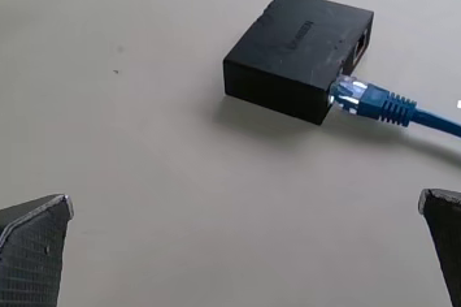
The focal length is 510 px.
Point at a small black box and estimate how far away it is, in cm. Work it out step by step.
Position in the image: (308, 40)
Edges: (243, 35), (350, 70)
Size in the image = √((350 - 243)² + (70 - 35)²) = 113 px
True size ≈ 4.6 cm
Depth = focal length · true size / size in the image = 510 · 4.6 / 113 = 20.8 cm
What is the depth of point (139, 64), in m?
0.233
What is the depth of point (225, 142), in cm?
20.1
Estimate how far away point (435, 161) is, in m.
0.185
